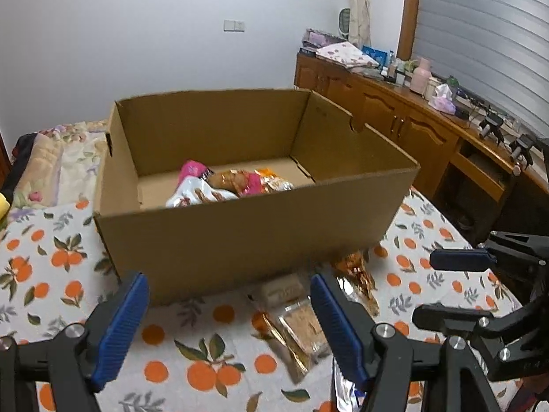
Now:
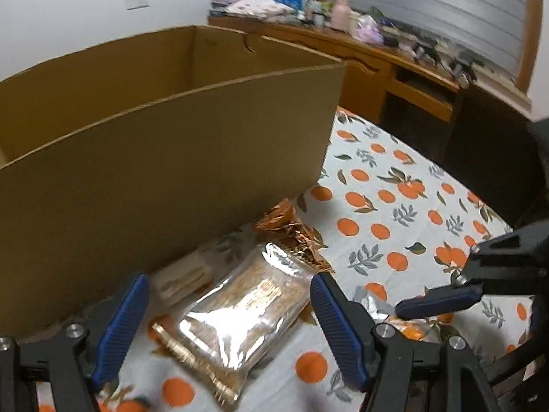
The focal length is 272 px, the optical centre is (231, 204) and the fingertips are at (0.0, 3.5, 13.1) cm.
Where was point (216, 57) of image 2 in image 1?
[322, 124]
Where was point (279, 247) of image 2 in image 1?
[349, 282]
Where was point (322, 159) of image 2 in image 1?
[387, 227]
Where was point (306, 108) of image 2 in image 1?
[390, 195]
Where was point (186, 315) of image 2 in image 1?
[280, 315]
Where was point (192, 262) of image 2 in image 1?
[291, 280]
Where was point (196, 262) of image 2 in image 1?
[294, 280]
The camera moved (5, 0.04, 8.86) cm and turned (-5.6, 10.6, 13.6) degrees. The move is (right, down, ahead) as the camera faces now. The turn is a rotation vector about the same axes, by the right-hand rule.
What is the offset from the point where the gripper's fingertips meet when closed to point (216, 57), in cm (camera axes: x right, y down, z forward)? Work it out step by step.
In image 1: (322, 124)
Lens distortion: too large to triangulate
Depth by eye ≈ 29.1 cm
Right of the camera ≈ -1.8 cm
Down from the camera ≈ -17.5 cm
From the fingertips = (right, down, depth) - fingertips = (-1.8, -17.5, 29.1) - (0.0, 3.5, 13.1) = (-1.8, -21.0, 16.0) cm
Between the fingers? no
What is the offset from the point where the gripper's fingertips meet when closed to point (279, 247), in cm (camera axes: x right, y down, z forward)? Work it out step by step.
In image 1: (349, 282)
Lens distortion: too large to triangulate
Depth by eye ≈ 17.8 cm
Right of the camera = (x - centre x) × depth / focal length = (279 - 231) × 17.8 / 272 = 3.1 cm
Down from the camera = (y - centre y) × depth / focal length = (247 - 204) × 17.8 / 272 = 2.8 cm
From the fingertips = (right, down, depth) - fingertips = (3.1, 2.8, 17.8) - (0.0, 3.5, 13.1) = (3.1, -0.7, 4.7) cm
Between the fingers? no
